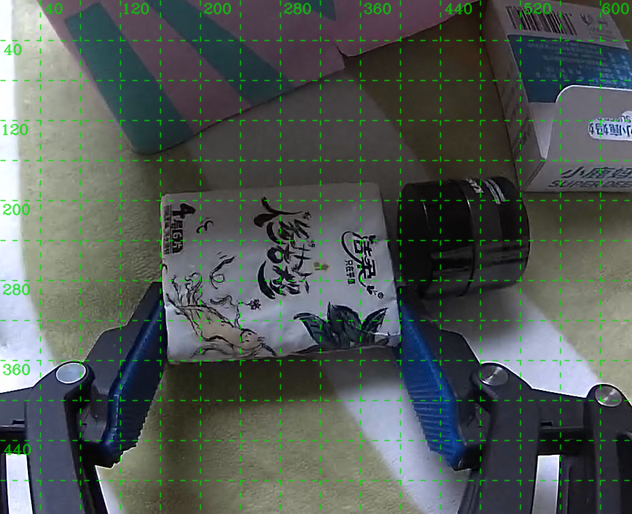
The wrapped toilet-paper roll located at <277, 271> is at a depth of 10.7 centimeters.
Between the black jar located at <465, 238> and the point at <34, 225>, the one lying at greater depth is the point at <34, 225>.
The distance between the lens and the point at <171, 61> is 11.4 centimeters.
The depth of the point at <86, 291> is 12.1 centimeters.
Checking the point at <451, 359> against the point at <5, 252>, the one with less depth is the point at <451, 359>.
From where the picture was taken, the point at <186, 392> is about 11.3 centimeters away.
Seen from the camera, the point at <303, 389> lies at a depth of 11.5 centimeters.
